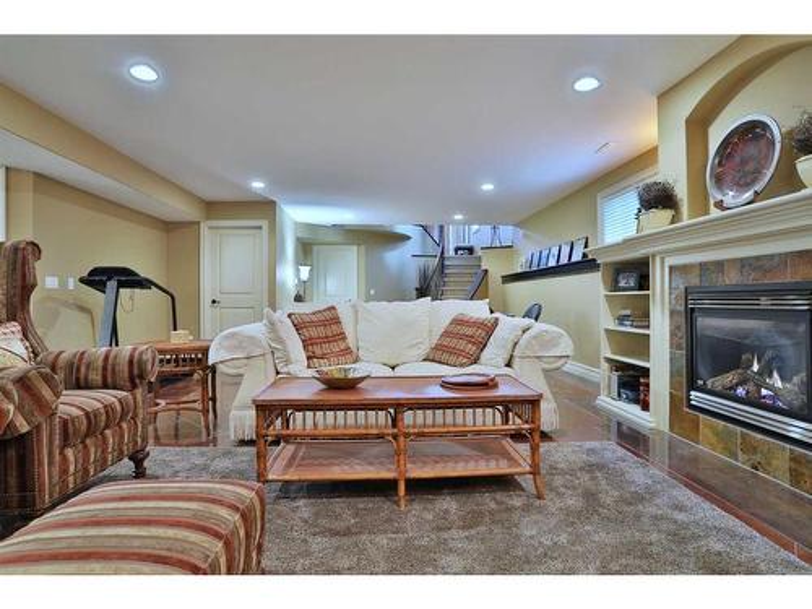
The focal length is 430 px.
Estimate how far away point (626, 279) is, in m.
3.564
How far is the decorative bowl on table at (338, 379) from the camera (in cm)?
211.3
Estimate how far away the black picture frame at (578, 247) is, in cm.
545.7
